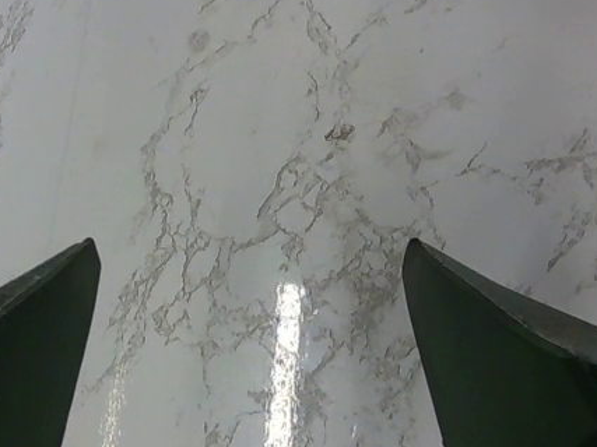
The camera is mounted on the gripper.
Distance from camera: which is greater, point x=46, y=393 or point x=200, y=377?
Point x=200, y=377
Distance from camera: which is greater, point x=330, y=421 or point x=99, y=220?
Point x=99, y=220
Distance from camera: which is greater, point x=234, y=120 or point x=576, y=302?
Point x=234, y=120
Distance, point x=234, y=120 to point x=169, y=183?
Around 1.8 inches
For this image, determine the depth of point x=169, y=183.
Around 10.6 inches
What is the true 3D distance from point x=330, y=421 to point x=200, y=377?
Around 2.4 inches
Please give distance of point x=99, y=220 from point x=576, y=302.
Around 8.6 inches
